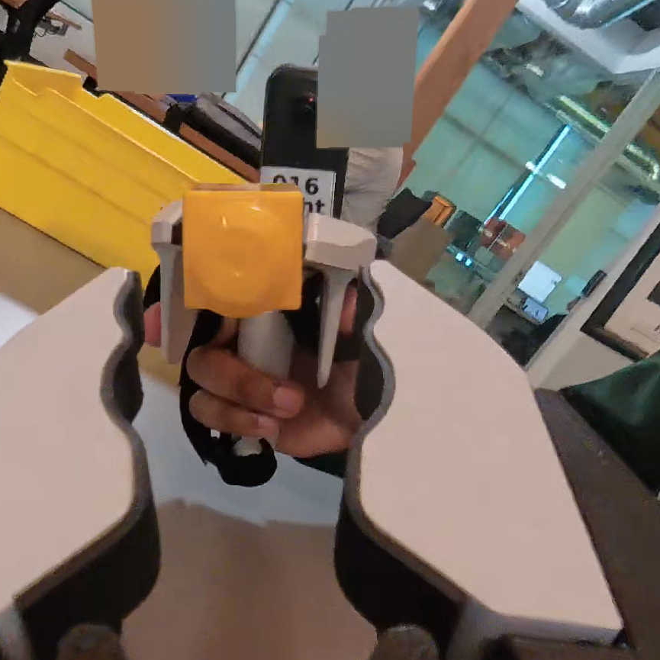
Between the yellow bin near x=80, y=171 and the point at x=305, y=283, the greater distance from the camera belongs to the yellow bin near x=80, y=171.
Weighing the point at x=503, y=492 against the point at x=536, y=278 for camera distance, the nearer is the point at x=503, y=492.
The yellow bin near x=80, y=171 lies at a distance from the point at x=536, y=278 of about 469.6 cm.
